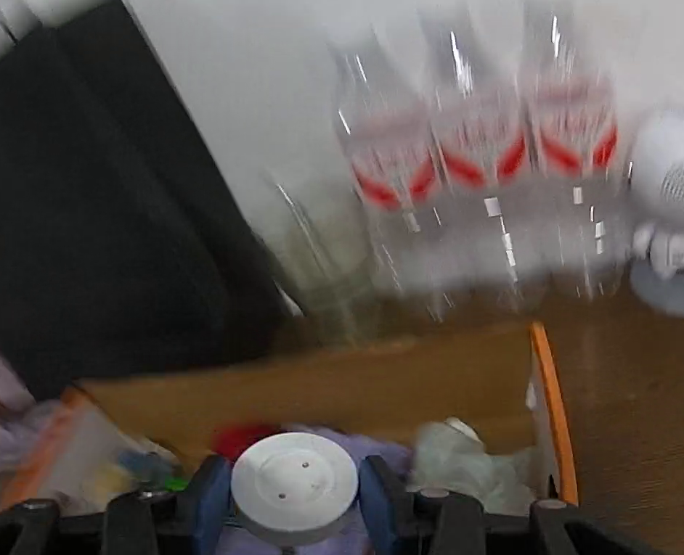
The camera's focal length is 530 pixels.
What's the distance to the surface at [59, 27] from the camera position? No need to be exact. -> 0.27 metres.
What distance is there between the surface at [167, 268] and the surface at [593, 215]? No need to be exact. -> 0.29 metres.
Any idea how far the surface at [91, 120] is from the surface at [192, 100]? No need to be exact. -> 0.11 metres.
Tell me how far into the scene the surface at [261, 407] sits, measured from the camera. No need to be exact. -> 0.33 metres.
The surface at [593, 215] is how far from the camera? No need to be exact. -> 0.33 metres.
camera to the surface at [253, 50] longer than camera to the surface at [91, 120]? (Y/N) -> Y.
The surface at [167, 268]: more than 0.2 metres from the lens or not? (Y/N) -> Y.
